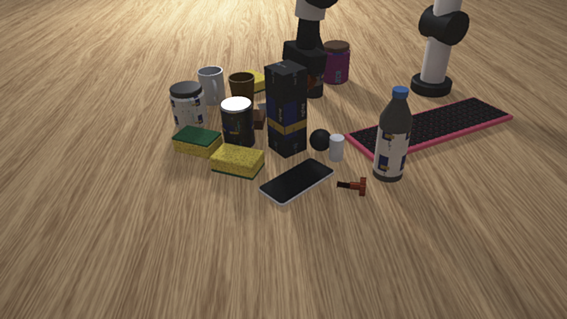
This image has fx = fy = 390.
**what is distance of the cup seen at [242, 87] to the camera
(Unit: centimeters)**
100.6

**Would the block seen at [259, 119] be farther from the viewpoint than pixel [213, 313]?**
Yes.

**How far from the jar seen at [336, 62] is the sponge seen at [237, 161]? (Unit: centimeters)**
52.6

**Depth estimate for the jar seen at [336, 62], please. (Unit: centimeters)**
116.7

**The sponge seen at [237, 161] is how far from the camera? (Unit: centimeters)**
81.9

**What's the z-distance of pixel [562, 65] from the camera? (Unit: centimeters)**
129.8

